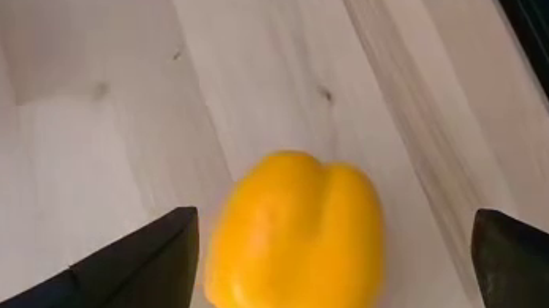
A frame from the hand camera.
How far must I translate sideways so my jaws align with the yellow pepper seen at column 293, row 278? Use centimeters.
left by 1.0 centimeters

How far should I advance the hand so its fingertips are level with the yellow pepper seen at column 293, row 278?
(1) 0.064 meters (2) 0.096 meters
1

